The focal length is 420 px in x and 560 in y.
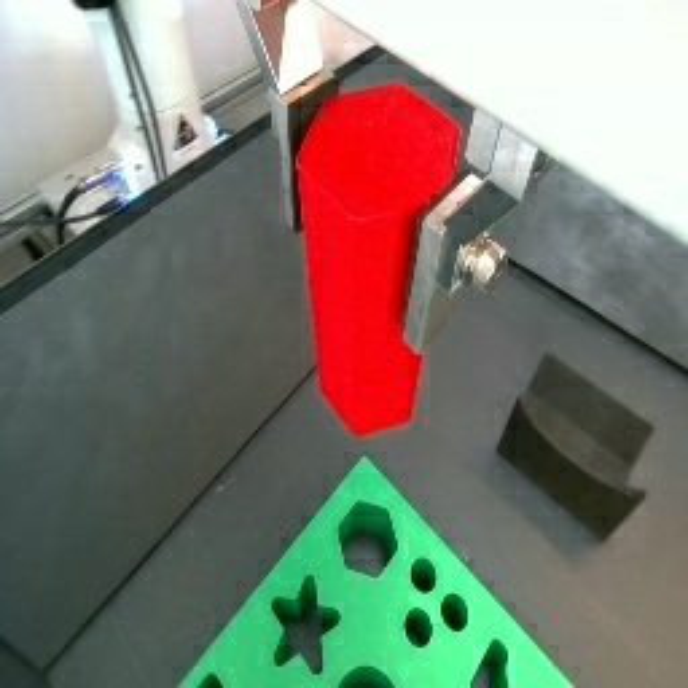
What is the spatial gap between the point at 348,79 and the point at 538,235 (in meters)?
0.310

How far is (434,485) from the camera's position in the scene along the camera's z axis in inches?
17.53

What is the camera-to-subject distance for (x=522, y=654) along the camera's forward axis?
32.2 cm

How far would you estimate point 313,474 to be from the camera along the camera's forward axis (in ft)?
1.487

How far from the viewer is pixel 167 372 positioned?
1.381ft

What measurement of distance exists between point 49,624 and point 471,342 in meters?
0.496

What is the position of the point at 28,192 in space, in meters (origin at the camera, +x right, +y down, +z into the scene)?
(-0.521, -0.197, 0.705)

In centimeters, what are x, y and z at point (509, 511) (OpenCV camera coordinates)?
(17.8, 12.7, 43.0)

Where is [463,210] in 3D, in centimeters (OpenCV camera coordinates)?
(3.2, -2.5, 10.4)

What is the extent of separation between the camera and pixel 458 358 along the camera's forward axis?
0.529 m

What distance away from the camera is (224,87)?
2.961 ft

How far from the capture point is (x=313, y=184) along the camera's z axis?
0.403 feet

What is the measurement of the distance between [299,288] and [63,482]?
0.280m

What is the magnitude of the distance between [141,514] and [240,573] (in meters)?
0.105

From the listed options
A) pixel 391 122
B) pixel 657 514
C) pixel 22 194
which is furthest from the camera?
pixel 22 194

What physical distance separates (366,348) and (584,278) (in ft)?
1.732

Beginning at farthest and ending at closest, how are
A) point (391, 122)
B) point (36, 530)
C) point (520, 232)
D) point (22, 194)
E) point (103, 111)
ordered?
point (103, 111), point (22, 194), point (520, 232), point (36, 530), point (391, 122)

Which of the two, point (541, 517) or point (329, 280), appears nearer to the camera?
point (329, 280)

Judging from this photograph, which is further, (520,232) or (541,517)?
(520,232)

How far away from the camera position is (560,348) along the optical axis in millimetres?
537

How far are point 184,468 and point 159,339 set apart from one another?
0.101 metres

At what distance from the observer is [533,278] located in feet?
1.972

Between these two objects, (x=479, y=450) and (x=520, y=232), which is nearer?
(x=479, y=450)
